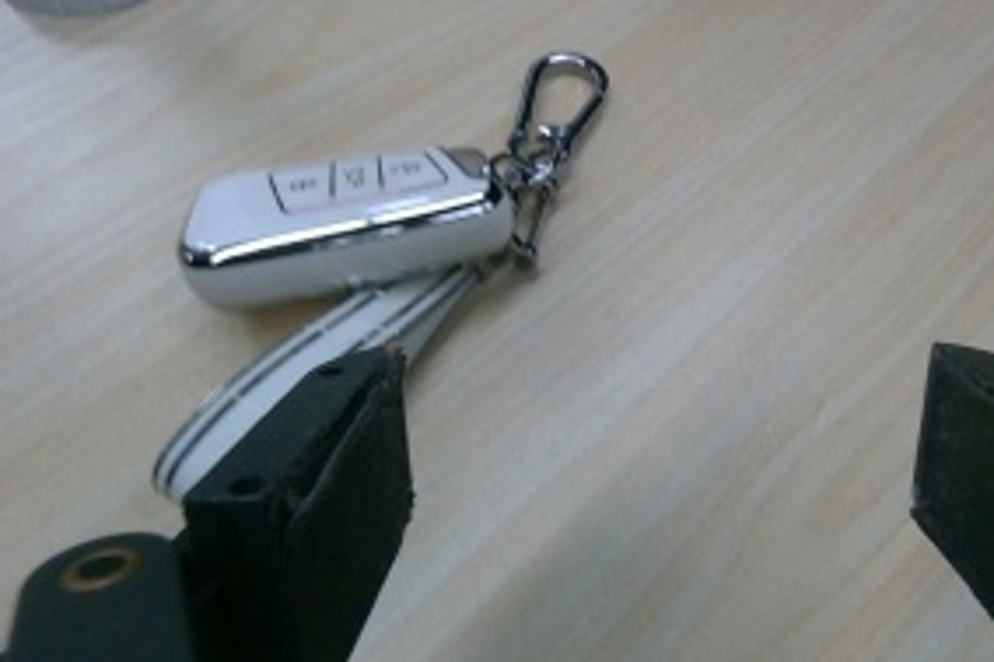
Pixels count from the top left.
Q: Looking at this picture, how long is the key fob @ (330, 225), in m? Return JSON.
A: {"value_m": 0.066}
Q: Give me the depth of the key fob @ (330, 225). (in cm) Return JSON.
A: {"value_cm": 15.1}
